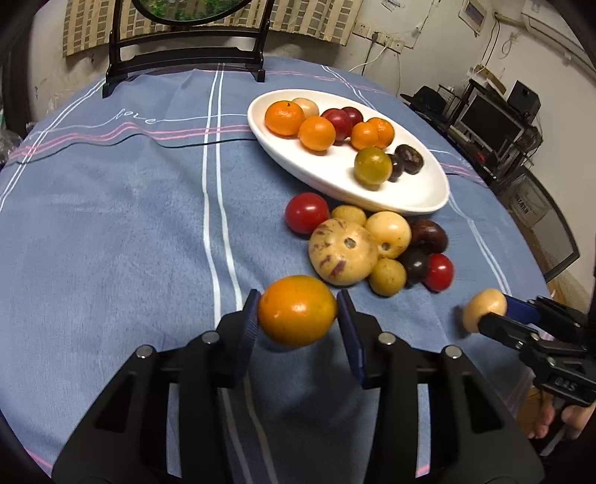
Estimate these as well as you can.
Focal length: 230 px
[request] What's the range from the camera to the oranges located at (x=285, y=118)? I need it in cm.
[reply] That's 22.0 cm.
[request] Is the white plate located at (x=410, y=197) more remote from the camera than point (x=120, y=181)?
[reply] yes
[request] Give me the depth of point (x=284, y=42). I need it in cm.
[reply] 81.9 cm.
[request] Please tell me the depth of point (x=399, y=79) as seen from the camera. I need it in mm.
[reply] I'd estimate 1059 mm.
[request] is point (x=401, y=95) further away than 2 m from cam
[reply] no
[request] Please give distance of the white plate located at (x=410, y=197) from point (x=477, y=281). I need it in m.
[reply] It's about 0.124 m.
